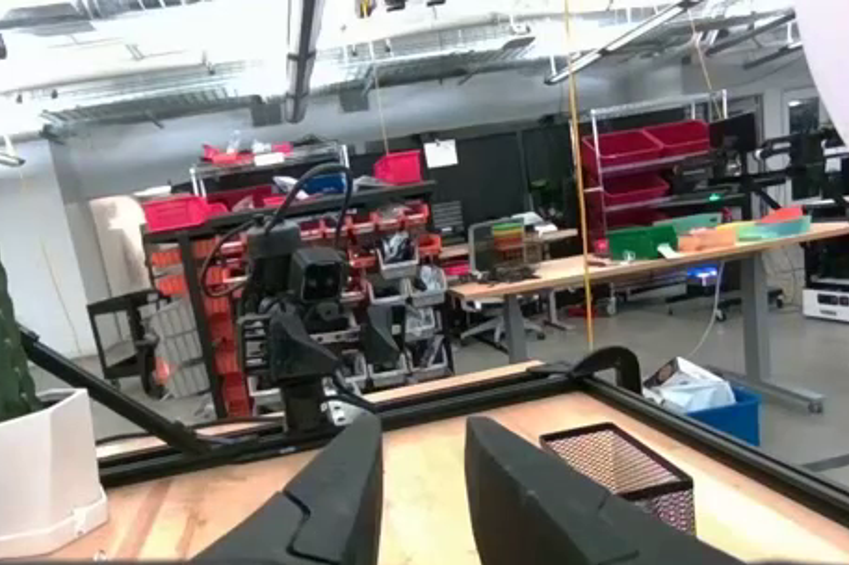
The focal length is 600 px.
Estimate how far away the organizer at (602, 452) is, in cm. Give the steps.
Real size ≈ 9.4 cm
Edges: (569, 431), (693, 509)
Size in the image = √((693 − 569)² + (509 − 431)²) = 146 px
Depth = focal length × real size / size in the image = 600 × 9.4 / 146 = 38.6 cm
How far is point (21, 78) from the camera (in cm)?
442.1
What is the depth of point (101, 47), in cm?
433.6
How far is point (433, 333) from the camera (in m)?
2.391
